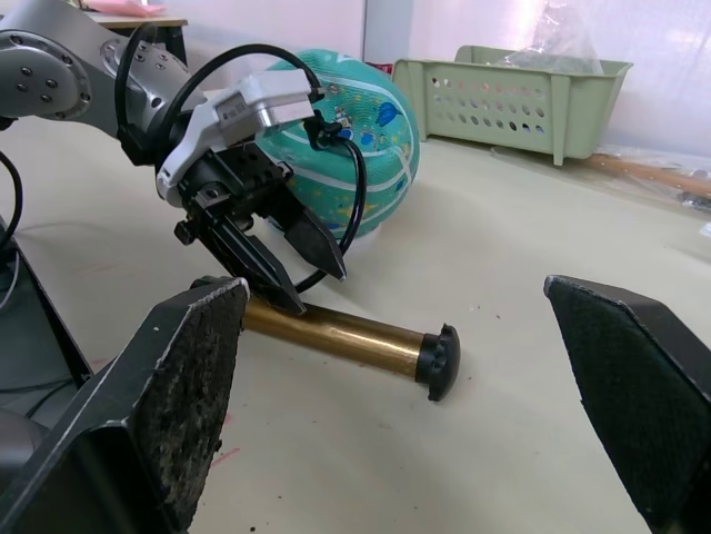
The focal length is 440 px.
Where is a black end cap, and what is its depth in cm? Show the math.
Position in the image: (440, 353)
Endpoints: (431, 399), (446, 324)
Size in the image = √((446 - 431)² + (399 - 324)²) = 76 px
Physical size ≈ 4.6 cm
Depth = focal length · physical size / size in the image = 440 · 4.6 / 76 = 26.6 cm
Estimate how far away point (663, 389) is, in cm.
6.5
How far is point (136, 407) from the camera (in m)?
0.057
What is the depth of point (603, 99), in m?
0.527
